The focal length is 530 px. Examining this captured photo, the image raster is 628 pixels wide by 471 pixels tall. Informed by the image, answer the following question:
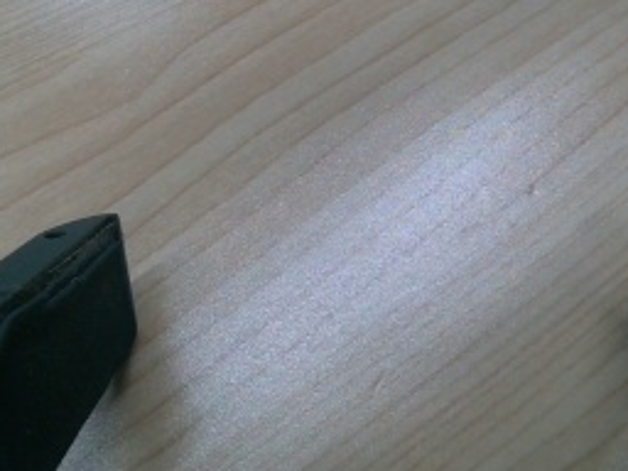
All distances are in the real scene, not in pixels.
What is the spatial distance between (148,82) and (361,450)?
3.56 inches

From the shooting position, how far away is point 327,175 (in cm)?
11.1

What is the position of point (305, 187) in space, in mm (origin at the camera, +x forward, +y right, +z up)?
(110, -1, 10)

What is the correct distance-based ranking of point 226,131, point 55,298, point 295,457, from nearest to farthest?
point 55,298
point 295,457
point 226,131

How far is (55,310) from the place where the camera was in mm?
68

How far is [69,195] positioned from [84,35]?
0.042m

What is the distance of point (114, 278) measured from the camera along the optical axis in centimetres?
8.3

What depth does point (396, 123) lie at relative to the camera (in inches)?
4.54

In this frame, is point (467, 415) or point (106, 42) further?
point (106, 42)

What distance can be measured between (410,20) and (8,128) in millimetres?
94

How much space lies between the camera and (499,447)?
8.8 cm

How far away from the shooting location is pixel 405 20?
12.7 centimetres

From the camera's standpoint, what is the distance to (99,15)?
0.431ft

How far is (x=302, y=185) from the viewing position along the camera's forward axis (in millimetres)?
110

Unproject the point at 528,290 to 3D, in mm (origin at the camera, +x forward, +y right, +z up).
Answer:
(99, 41, -11)

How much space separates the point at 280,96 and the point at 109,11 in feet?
0.161

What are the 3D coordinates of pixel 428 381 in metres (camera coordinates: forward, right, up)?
(0.093, 0.020, -0.026)

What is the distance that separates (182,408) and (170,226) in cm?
3.5

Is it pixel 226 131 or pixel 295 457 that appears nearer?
pixel 295 457

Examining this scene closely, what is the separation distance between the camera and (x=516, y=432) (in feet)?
0.291

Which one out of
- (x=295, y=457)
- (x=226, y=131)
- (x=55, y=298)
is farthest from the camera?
(x=226, y=131)

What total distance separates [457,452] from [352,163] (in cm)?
5.9

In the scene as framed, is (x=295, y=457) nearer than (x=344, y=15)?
Yes
